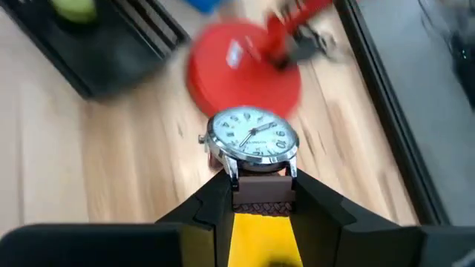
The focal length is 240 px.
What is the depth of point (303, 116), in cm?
32.8
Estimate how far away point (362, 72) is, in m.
0.40
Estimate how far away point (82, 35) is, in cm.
25.4
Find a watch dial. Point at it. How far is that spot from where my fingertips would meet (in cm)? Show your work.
Where the fingertips would meet: pixel (261, 176), depth: about 10.9 cm
Watch dial: pixel (249, 129), depth: about 10.3 cm
Ahead = object depth - fingertip depth = 10.3 - 10.9 = -0.6 cm
Right of the fingertips: about -0.6 cm
Down from the fingertips: about -2.1 cm
Total distance = sqrt(ahead^2 + right^2 + down^2) = sqrt((-0.6)^2 + (-0.6)^2 + (-2.1)^2) = 2.3 cm
